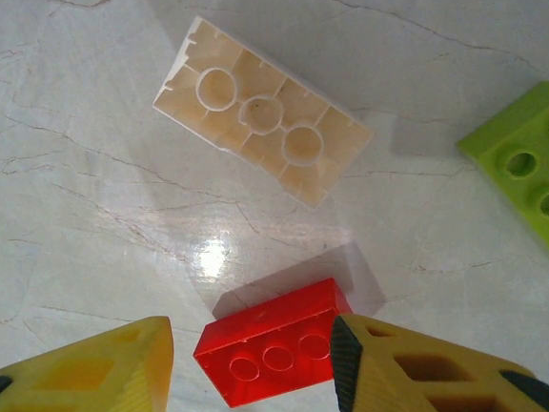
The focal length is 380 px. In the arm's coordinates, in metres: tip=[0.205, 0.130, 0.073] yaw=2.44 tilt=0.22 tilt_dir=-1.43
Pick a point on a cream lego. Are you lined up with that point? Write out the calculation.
Cream lego: pixel (262, 111)
Where the gripper would land: (276, 231)
Gap right in the image ≈ -0.004 m
Gap up in the image ≈ 0.051 m
Image right, in the arm's axes = (cos(yaw), sin(yaw)) = (cos(2.44), sin(2.44)) = (-0.764, 0.645)
Image up, in the arm's axes = (-sin(yaw), cos(yaw)) = (-0.645, -0.764)
Move = gap right × image right + gap up × image up = -0.004 × (-0.764, 0.645) + 0.051 × (-0.645, -0.764) = (-0.030, -0.042) m
Target = tip + move = (0.205, 0.130) + (-0.030, -0.042) = (0.175, 0.088) m
Distance to move = √((-0.030)² + (-0.042)²) = 0.052 m
Lined up (within 0.02 m)? 0.052 ≥ 0.02, so no
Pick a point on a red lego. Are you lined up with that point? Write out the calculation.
Red lego: pixel (274, 341)
Where the gripper would land: (276, 231)
Gap right in the image ≈ 0.002 m
Gap up in the image ≈ -0.039 m
Image right, in the arm's axes = (cos(yaw), sin(yaw)) = (cos(2.44), sin(2.44)) = (-0.764, 0.645)
Image up, in the arm's axes = (-sin(yaw), cos(yaw)) = (-0.645, -0.764)
Move = gap right × image right + gap up × image up = 0.002 × (-0.764, 0.645) + (-0.039) × (-0.645, -0.764) = (0.024, 0.031) m
Target = tip + move = (0.205, 0.130) + (0.024, 0.031) = (0.229, 0.161) m
Distance to move = √(0.024² + 0.031²) = 0.039 m
Lined up (within 0.02 m)? 0.039 ≥ 0.02, so no
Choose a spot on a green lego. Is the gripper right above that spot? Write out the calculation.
Green lego: pixel (522, 170)
Where the gripper would land: (276, 231)
Gap right in the image ≈ 0.075 m
Gap up in the image ≈ 0.033 m
Image right, in the arm's axes = (cos(yaw), sin(yaw)) = (cos(2.44), sin(2.44)) = (-0.764, 0.645)
Image up, in the arm's axes = (-sin(yaw), cos(yaw)) = (-0.645, -0.764)
Move = gap right × image right + gap up × image up = 0.075 × (-0.764, 0.645) + 0.033 × (-0.645, -0.764) = (-0.079, 0.023) m
Target = tip + move = (0.205, 0.130) + (-0.079, 0.023) = (0.126, 0.153) m
Distance to move = √((-0.079)² + 0.023²) = 0.082 m
Lined up (within 0.02 m)? 0.082 ≥ 0.02, so no
